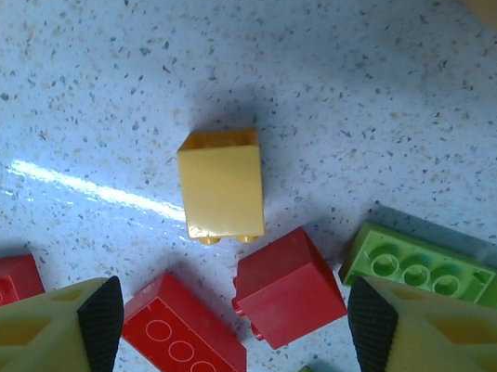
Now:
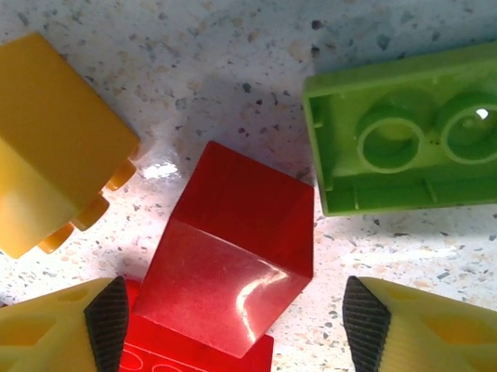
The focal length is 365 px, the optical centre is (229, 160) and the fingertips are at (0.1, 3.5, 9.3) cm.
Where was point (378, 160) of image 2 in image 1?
[376, 270]
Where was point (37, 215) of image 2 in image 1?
[233, 225]
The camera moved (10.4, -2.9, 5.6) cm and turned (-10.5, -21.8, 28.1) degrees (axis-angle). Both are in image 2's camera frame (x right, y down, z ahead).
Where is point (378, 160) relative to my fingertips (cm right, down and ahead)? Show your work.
Match in image 1: (376, 270)
Lens distortion: small
Corrected for the turn = (376, 270) rotated by (10.5, 21.8, -28.1) degrees = (598, 80)
Parallax in x = 598 - 378 = 220 px
Pixels from centre = 598 - 229 = 369 px
Depth = (focal length * move right - pixels from centre * move ahead) / parallax = (365 * 10.4 - 369 * 5.6) / 220 = (3796 - 2066.4) / 220 = 1729.6 / 220 = 7.9 cm
Right of the camera = (x - centre x) * depth / focal length = (378 - 229) * 7.9 / 365 = 3.2 cm
Down from the camera = (y - centre y) * depth / focal length = (160 - 160) * 7.9 / 365 = 0.0 cm
Offset = (right, down, depth) - fingertips = (3.2, 0.0, 7.9) - (0.1, 3.5, 9.3) = (3.1, -3.5, -1.4) cm
If I closed now, would that point be between the fingertips? no
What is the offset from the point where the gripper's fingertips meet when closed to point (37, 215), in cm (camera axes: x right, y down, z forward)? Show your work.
Match in image 1: (233, 225)
Lens distortion: small
Corrected for the turn = (233, 225) rotated by (10.5, 21.8, -28.1) degrees = (390, 116)
Parallax in x = 390 - 37 = 353 px
Pixels from centre = 390 - 229 = 161 px
Depth = (focal length * move right - pixels from centre * move ahead) / parallax = (365 * 10.4 - 161 * 5.6) / 353 = (3796 - 901.6) / 353 = 2894.4 / 353 = 8.2 cm
Right of the camera = (x - centre x) * depth / focal length = (37 - 229) * 8.2 / 365 = -4.3 cm
Down from the camera = (y - centre y) * depth / focal length = (215 - 160) * 8.2 / 365 = 1.2 cm
Offset = (right, down, depth) - fingertips = (-4.3, 1.2, 8.2) - (0.1, 3.5, 9.3) = (-4.4, -2.3, -1.1) cm
If I closed now, would that point be between the fingertips? no
